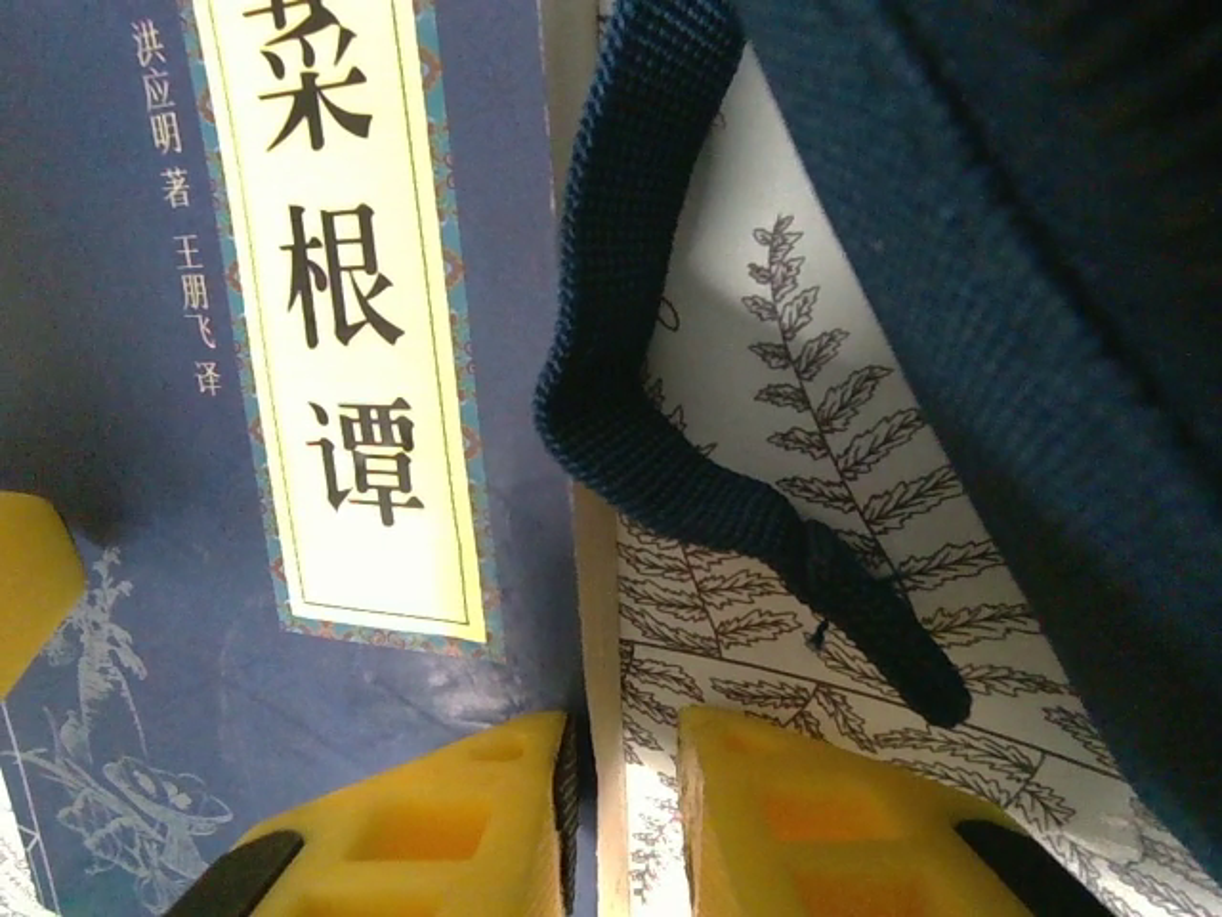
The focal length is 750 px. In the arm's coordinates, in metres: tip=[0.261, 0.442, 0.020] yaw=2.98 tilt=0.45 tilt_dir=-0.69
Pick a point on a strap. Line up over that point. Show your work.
Strap: pixel (673, 52)
Spot straight below the gripper: (636, 727)
Offset right in the image ≈ 0.009 m
Offset up in the image ≈ 0.075 m
Image right, in the arm's axes = (cos(yaw), sin(yaw)) = (cos(2.98), sin(2.98)) = (-0.987, 0.161)
Image up, in the arm's axes = (-sin(yaw), cos(yaw)) = (-0.161, -0.987)
Move = offset right × image right + offset up × image up = 0.009 × (-0.987, 0.161) + 0.075 × (-0.161, -0.987) = (-0.021, -0.073) m
Target = tip + move = (0.261, 0.442) + (-0.021, -0.073) = (0.240, 0.369) m
Distance to move = √((-0.021)² + (-0.073)²) = 0.076 m
Lined up already (within 0.02 m)? 0.076 ≥ 0.02, so no
